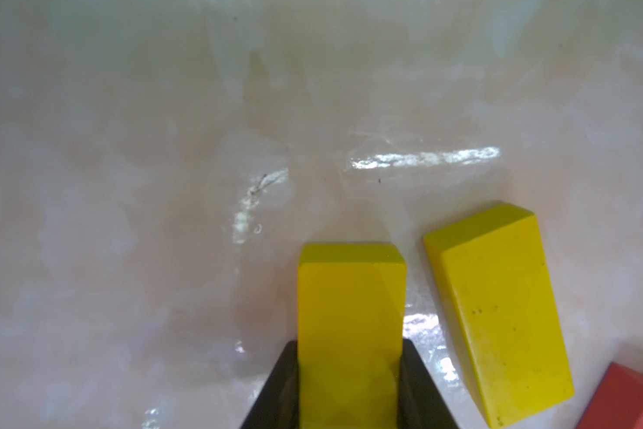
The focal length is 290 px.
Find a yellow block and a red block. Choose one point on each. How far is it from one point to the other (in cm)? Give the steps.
Yellow block: at (485, 252), depth ≈ 8.3 cm
Red block: at (639, 417), depth ≈ 9.9 cm
Gap in the image plane ≈ 8.1 cm
Depth gap = 9.9 − 8.3 = 1.6 cm
Total distance = √(gap in the image plane² + depth gap²) = √(8.1² + 1.6²) = 8.3 cm
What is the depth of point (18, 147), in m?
0.08
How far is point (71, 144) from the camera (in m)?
0.08
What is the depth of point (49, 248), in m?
0.09
